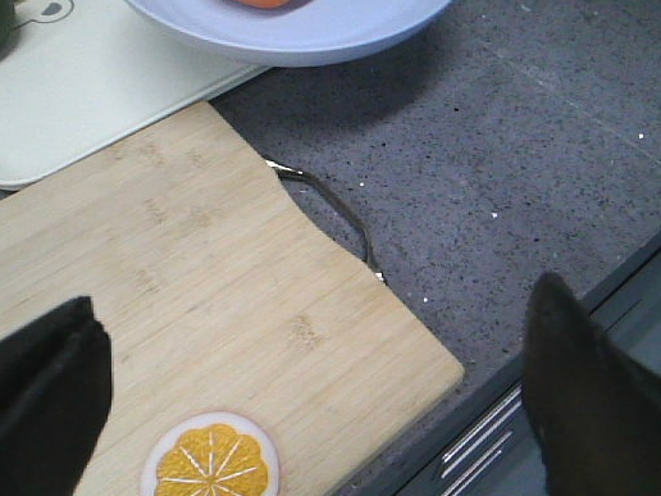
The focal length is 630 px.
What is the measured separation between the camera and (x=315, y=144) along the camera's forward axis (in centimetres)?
40.1

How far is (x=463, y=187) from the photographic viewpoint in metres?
0.379

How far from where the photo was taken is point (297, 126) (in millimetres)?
410

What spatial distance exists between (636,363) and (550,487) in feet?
0.085

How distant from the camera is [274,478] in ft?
0.887

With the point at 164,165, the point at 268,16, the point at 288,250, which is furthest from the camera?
the point at 268,16

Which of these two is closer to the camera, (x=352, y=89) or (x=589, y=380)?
(x=589, y=380)

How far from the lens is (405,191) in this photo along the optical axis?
0.378 meters

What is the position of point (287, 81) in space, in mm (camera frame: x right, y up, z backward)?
(-30, 117, -435)

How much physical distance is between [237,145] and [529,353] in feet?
0.986

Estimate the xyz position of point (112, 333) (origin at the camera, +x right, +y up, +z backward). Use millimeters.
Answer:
(-107, -42, -312)

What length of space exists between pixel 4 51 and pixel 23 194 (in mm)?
156

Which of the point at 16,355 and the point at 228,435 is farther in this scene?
the point at 228,435

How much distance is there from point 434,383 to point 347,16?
0.776 feet

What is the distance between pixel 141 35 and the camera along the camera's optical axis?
46.1cm

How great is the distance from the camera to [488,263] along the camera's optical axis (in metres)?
0.349

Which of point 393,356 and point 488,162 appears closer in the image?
point 393,356

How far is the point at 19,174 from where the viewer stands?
38.5 centimetres

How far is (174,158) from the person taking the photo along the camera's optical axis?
0.375m

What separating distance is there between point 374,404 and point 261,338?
62 millimetres

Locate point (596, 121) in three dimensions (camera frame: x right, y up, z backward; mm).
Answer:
(173, 82, -406)

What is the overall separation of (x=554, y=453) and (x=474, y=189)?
0.295m

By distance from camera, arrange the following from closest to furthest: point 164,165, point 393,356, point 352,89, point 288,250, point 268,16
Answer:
1. point 393,356
2. point 288,250
3. point 164,165
4. point 268,16
5. point 352,89
